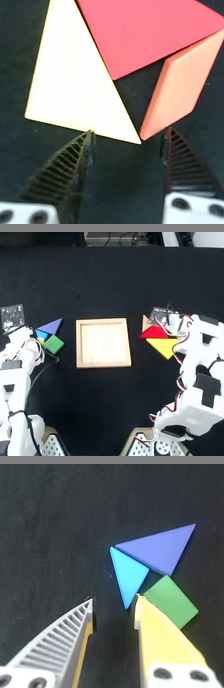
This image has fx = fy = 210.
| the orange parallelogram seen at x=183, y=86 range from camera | 13 cm |
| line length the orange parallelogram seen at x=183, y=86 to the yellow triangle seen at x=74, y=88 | 6 cm |
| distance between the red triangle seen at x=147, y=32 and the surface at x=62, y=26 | 4 cm |
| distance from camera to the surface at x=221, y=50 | 13 cm |
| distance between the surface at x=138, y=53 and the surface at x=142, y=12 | 2 cm |
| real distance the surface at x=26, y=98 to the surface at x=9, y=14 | 4 cm |
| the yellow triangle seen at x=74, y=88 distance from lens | 12 cm |
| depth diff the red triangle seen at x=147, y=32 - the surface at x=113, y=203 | -6 cm |
